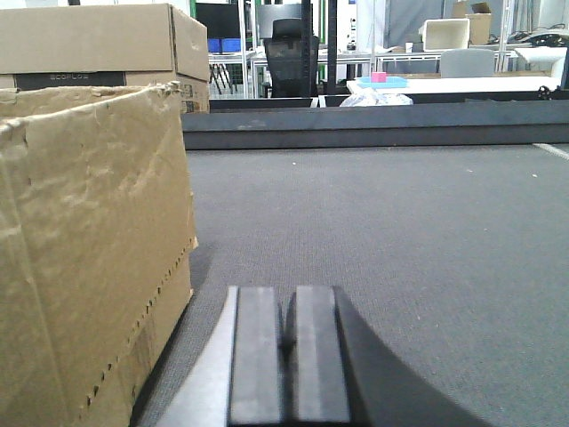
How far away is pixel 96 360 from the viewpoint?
0.760 feet

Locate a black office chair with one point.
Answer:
(292, 53)

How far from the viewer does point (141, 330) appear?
300mm

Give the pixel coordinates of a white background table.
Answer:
(444, 86)

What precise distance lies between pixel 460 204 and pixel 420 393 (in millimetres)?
595

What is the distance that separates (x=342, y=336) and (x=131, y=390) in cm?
23.5

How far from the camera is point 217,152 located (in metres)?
1.007

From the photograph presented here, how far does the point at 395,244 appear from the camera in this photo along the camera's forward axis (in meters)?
0.516

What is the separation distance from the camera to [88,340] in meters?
0.223

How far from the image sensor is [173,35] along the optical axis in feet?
2.921

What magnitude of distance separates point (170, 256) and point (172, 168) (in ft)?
0.229

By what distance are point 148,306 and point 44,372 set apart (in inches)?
4.83

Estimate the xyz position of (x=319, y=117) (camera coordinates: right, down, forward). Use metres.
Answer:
(0.078, -0.179, 0.965)

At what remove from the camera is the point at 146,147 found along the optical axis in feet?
0.962

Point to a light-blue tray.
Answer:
[382,82]

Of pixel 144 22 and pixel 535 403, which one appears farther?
pixel 144 22

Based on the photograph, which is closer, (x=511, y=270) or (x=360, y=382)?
(x=360, y=382)

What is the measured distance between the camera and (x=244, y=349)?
0.089 metres

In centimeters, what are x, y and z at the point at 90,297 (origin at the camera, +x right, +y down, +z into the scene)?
(-9.8, 5.0, 22.4)

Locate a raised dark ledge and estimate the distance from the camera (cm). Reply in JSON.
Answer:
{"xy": [373, 133], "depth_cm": 96.3}

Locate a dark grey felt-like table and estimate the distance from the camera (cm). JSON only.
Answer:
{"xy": [400, 231], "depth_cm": 54.6}

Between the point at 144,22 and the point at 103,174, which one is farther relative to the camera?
the point at 144,22
